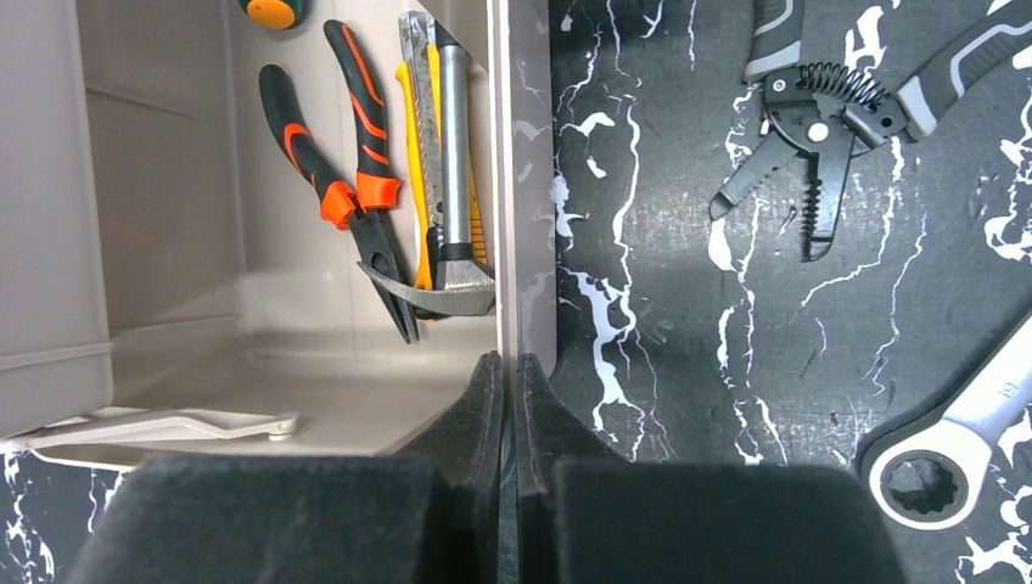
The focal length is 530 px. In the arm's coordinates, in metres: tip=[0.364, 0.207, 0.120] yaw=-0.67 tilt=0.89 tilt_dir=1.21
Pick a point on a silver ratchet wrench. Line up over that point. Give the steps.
Silver ratchet wrench: pixel (943, 444)
Spot straight below the gripper: (588, 329)
Gap right in the image ~ 0.138 m
Gap up in the image ~ -0.040 m
Image right, in the arm's axes = (cos(yaw), sin(yaw)) = (cos(-0.67), sin(-0.67)) = (0.784, -0.621)
Image up, in the arm's axes = (-sin(yaw), cos(yaw)) = (0.621, 0.784)
Move = gap right * image right + gap up * image up = 0.138 * (0.784, -0.621) + (-0.040) * (0.621, 0.784) = (0.083, -0.117) m
Goal = tip + move = (0.364, 0.207) + (0.083, -0.117) = (0.447, 0.090) m
Length of the move = sqrt(0.083**2 + (-0.117)**2) = 0.143 m
Lined up already (within 0.02 m)? 0.143 >= 0.02, so no
